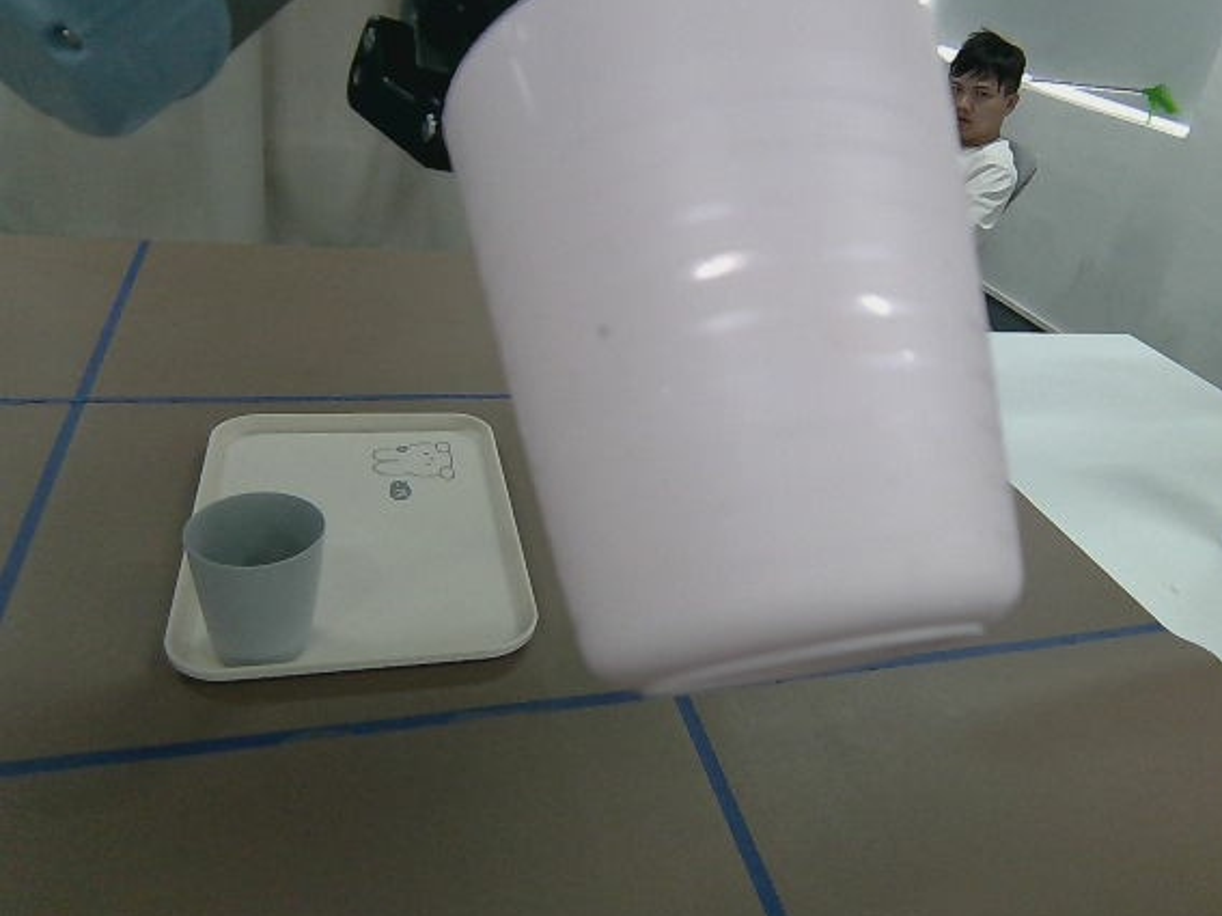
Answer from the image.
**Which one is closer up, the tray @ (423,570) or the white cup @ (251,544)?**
That's the white cup.

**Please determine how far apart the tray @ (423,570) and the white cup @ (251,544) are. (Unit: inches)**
5.0 in or so.

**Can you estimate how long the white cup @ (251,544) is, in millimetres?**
Probably 101 mm.

